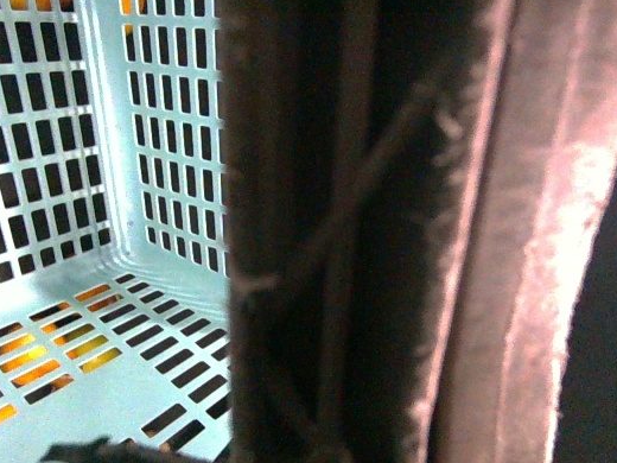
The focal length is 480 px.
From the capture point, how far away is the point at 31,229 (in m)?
0.305

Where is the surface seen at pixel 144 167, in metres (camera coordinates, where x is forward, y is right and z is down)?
(0.330, -0.114, -0.044)

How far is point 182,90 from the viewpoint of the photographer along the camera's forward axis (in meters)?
0.291

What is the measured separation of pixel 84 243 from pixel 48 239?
0.087ft

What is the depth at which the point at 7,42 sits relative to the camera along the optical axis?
268 millimetres

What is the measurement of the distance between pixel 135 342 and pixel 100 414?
56 millimetres

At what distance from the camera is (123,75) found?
30.7 cm

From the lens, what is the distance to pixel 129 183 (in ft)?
1.112

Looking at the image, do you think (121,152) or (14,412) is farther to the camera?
(121,152)

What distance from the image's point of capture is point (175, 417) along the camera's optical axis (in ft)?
0.791

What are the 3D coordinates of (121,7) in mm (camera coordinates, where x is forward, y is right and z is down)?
(289, -113, -135)

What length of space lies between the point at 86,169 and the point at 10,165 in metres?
0.048

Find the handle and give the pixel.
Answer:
(409, 247)

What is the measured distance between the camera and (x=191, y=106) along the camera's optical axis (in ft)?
0.957

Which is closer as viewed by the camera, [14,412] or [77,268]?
[14,412]

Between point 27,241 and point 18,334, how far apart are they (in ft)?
0.192

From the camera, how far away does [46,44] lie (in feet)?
0.935
